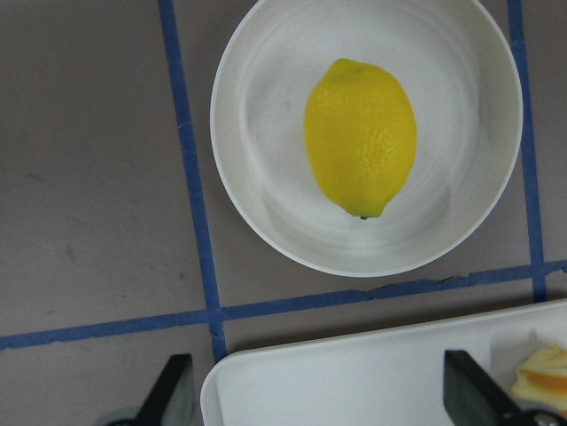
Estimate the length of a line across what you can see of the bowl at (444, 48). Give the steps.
Actual size ≈ 19.5 cm
Edge pixels: (212, 138), (520, 138)
Apparent size = 520 − 212 = 308 px
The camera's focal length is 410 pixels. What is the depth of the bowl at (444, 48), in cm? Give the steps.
Distance from the camera = focal length × actual size ÷ apparent size = 410 × 19.5 ÷ 308 = 26.0 cm
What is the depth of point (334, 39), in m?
0.274
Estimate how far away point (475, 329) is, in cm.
29.9
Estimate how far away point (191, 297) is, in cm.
29.5
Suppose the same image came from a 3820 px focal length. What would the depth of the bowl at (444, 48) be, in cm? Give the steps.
Distance from the camera = focal length × actual size ÷ apparent size = 3820 × 19.5 ÷ 308 = 241.9 cm
